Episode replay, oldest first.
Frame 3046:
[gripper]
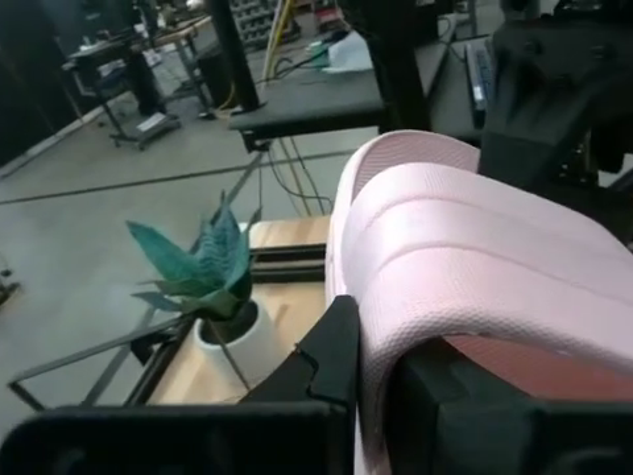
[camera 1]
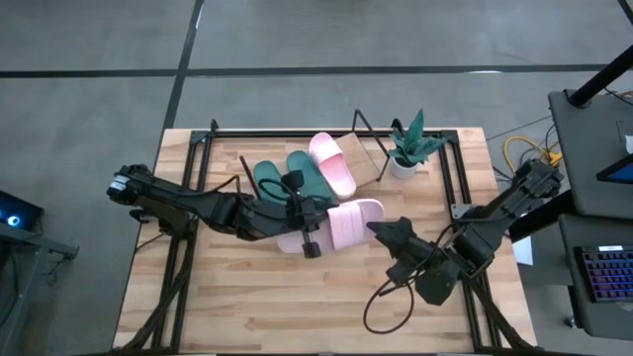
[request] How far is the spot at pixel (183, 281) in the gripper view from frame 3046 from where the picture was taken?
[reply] About 48 cm
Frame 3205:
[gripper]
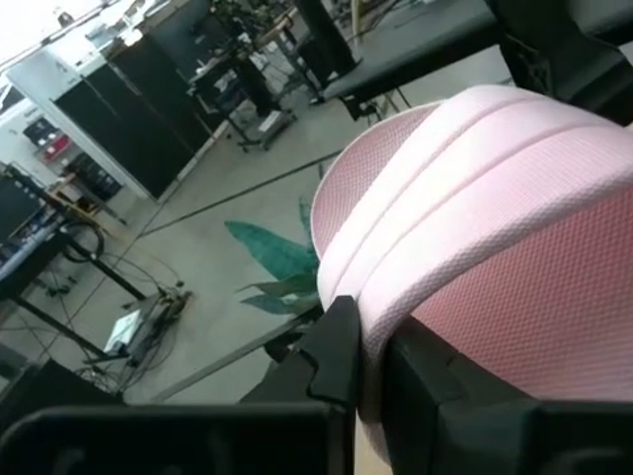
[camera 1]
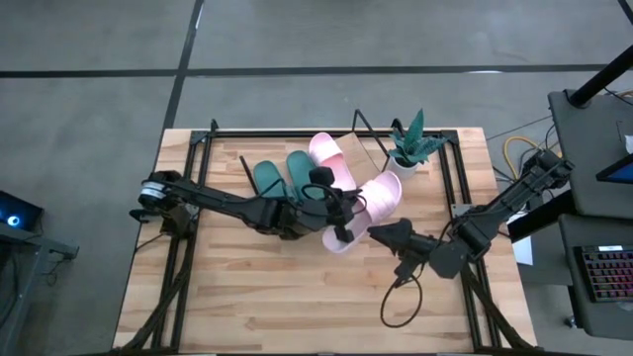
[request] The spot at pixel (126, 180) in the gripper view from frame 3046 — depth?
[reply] About 368 cm
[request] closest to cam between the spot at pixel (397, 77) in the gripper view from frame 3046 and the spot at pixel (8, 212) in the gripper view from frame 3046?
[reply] The spot at pixel (397, 77) in the gripper view from frame 3046
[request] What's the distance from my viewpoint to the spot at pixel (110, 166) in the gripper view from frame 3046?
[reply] About 404 cm
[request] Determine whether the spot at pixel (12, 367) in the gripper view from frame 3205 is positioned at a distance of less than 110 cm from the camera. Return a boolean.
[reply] False
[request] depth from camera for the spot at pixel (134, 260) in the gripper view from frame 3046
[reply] About 262 cm
